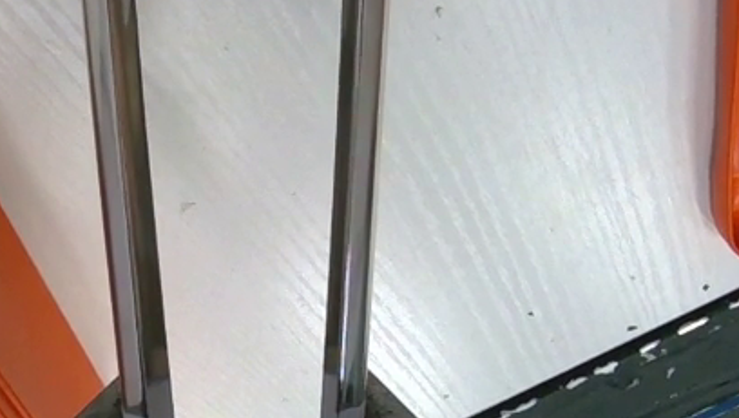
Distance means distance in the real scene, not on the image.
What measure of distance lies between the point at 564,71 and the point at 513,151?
2.6 cm

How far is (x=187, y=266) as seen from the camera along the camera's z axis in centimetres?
23.2

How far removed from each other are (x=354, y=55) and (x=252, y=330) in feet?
0.533

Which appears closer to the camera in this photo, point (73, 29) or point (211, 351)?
point (73, 29)

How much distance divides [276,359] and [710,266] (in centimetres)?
15.4

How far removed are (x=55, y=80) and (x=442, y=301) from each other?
0.144 meters

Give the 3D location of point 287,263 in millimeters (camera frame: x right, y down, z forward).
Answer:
(-26, 17, 241)

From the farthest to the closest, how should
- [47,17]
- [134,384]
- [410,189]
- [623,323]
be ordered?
1. [623,323]
2. [410,189]
3. [47,17]
4. [134,384]

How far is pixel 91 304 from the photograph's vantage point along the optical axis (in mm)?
231

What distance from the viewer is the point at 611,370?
31.2 cm

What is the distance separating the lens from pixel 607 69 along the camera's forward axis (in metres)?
0.227

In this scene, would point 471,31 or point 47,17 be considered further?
point 471,31

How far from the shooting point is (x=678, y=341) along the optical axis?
1.016 feet

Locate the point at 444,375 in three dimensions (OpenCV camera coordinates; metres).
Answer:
(0.027, 0.062, 0.292)

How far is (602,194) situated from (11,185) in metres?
0.175

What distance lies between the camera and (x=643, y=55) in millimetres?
228

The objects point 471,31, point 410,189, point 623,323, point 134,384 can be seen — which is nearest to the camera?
point 134,384

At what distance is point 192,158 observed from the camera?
0.689 ft

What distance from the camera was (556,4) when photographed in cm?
21.2

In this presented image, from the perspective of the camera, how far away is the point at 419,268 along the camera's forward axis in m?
0.256

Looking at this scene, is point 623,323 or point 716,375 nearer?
point 623,323

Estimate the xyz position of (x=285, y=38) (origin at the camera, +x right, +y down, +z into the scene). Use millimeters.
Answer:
(-22, -42, 197)

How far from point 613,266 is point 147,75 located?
0.169m
